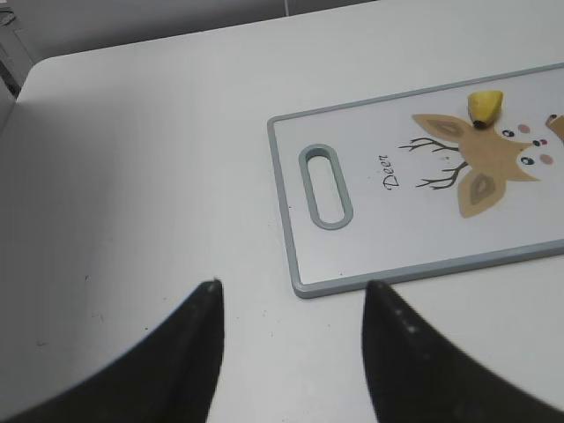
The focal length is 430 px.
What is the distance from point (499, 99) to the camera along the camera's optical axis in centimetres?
43.2

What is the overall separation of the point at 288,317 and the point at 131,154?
26.9 cm

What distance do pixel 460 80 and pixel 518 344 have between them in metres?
0.308

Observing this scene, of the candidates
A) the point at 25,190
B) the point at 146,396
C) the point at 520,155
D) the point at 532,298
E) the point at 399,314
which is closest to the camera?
the point at 146,396

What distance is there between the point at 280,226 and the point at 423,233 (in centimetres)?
12.7

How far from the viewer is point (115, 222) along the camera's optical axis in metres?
0.431

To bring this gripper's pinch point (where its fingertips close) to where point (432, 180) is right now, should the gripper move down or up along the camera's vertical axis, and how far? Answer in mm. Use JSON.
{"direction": "up", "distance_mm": 51}

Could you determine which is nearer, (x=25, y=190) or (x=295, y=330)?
(x=295, y=330)

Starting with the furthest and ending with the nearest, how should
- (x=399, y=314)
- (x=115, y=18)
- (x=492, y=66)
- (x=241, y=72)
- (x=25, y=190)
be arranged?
(x=115, y=18) > (x=241, y=72) > (x=492, y=66) > (x=25, y=190) > (x=399, y=314)

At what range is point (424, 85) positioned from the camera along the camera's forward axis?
1.665ft

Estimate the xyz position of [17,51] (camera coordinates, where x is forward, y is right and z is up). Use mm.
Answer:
(1289, -782, 428)

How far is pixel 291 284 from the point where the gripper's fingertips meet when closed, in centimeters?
24.9

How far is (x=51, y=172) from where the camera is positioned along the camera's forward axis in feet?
1.600

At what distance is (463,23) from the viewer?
577 millimetres

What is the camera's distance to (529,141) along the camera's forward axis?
1.414 ft

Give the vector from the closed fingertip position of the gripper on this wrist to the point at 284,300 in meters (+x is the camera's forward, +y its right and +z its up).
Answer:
(0.237, -0.001, -0.050)

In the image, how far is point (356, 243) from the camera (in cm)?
37.8

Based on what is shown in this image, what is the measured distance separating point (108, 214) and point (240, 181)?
135 mm

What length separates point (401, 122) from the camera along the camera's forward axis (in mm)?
467

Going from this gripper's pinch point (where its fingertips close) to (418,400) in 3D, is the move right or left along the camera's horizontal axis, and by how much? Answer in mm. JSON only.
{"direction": "right", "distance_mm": 26}

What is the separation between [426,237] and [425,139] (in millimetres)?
122

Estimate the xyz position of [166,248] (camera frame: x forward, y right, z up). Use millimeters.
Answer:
(403, -107, -48)

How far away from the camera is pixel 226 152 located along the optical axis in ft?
1.563

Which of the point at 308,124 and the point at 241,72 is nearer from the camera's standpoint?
the point at 308,124

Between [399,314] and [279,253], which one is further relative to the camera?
[279,253]

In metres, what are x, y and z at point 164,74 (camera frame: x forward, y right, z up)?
(0.585, -0.159, 0.164)

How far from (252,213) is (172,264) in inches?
3.44
